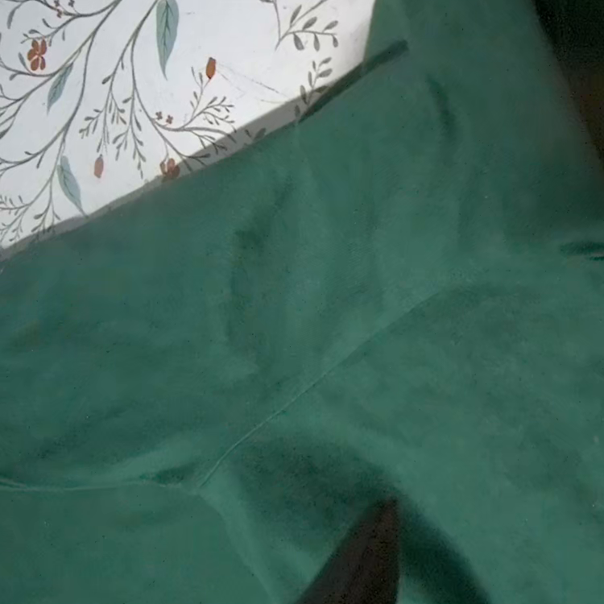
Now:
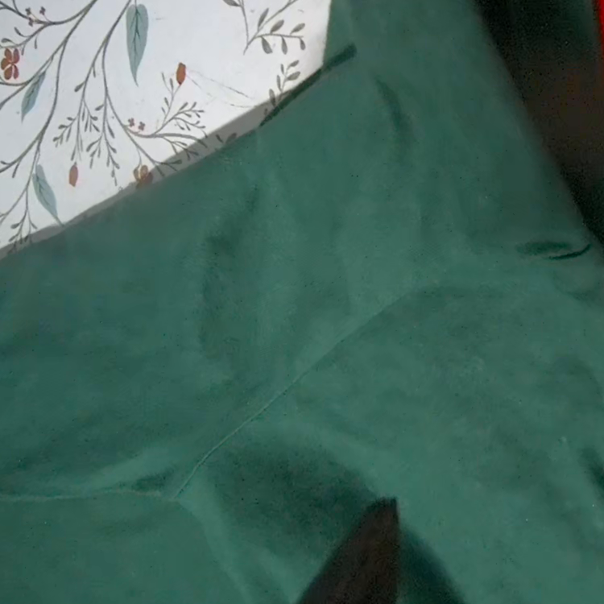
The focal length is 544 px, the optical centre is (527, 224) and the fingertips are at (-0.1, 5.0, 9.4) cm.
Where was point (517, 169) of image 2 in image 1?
[564, 169]
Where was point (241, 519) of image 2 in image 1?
[265, 513]
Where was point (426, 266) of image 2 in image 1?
[461, 265]
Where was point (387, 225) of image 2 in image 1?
[425, 222]
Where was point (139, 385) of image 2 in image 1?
[163, 377]
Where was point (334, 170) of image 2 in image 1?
[374, 167]
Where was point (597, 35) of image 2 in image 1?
out of view
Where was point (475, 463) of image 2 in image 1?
[505, 461]
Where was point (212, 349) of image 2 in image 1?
[238, 342]
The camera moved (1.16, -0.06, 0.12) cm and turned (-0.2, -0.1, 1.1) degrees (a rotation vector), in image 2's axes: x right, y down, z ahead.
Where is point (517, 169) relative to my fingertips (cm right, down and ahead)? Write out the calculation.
Match in image 1: (564, 169)
Lens distortion: small
Without the rotation = (564, 169) rotated by (0.2, 0.1, -1.1) degrees = (564, 166)
Parallax in x = 564 - 517 = 47 px
Pixels from centre = 564 - 527 = 37 px
Depth = (focal length · move right - pixels from centre · move ahead) / parallax = (544 · 1.16 - 37 · 0.12) / 47 = (631.04 - 4.44) / 47 = 626.6 / 47 = 13.3 cm
Right of the camera = (x - centre x) · depth / focal length = (517 - 527) · 13.3 / 544 = -0.2 cm
Down from the camera = (y - centre y) · depth / focal length = (169 - 224) · 13.3 / 544 = -1.3 cm
Offset = (right, down, depth) - fingertips = (-0.2, -1.3, 13.3) - (-0.1, 5.0, 9.4) = (-0.1, -6.3, 3.9) cm
Is that point where the fingertips would close? no
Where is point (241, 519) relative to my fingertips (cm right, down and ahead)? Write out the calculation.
Match in image 1: (265, 513)
Lens distortion: small
Without the rotation = (265, 513) rotated by (0.2, 0.1, -1.1) degrees = (272, 515)
Parallax in x = 272 - 241 = 31 px
Pixels from centre = 272 - 527 = -255 px
Depth = (focal length · move right - pixels from centre · move ahead) / parallax = (544 · 1.16 - (-255) · 0.12) / 31 = (631.04 - (-30.6)) / 31 = 661.64 / 31 = 21.3 cm
Right of the camera ≈ -11.1 cm
Down from the camera ≈ 10.8 cm
Offset = (right, down, depth) - fingertips = (-11.1, 10.8, 21.3) - (-0.1, 5.0, 9.4) = (-11.0, 5.8, 11.9) cm
Is that point where the fingertips would close? no
